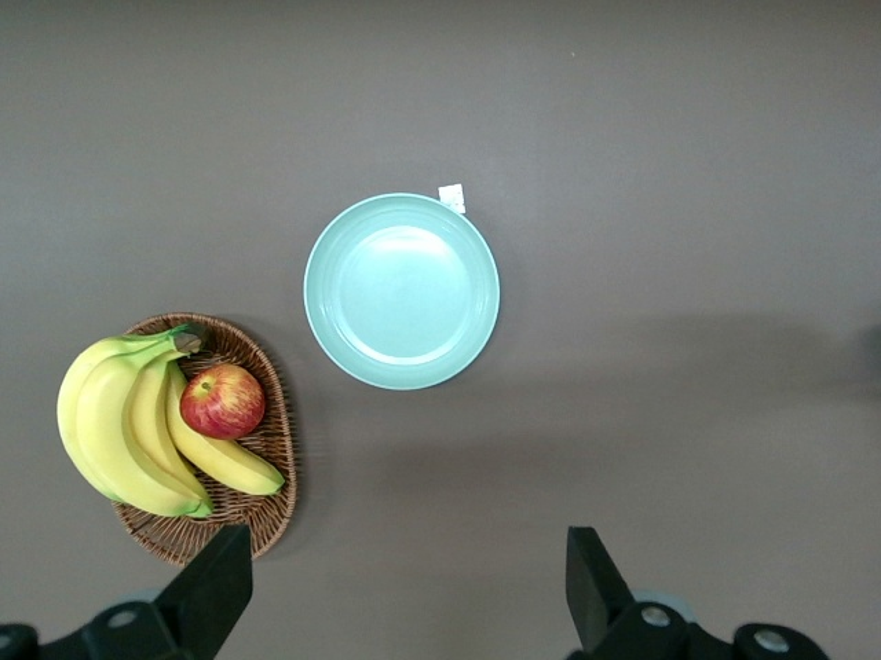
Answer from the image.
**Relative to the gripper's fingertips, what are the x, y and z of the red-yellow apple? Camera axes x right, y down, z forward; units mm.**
(-201, -1, 348)

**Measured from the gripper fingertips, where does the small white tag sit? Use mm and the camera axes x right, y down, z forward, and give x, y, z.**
(17, -206, 384)

